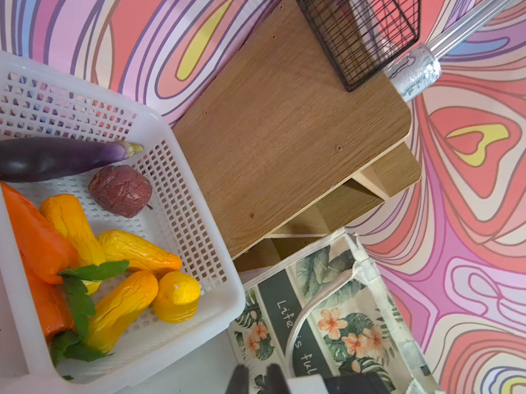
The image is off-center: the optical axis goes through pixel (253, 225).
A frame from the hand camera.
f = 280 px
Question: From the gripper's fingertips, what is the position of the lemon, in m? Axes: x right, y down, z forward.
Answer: (-0.105, 0.029, 0.282)

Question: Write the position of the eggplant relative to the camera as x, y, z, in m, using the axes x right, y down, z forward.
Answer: (-0.268, -0.071, 0.327)

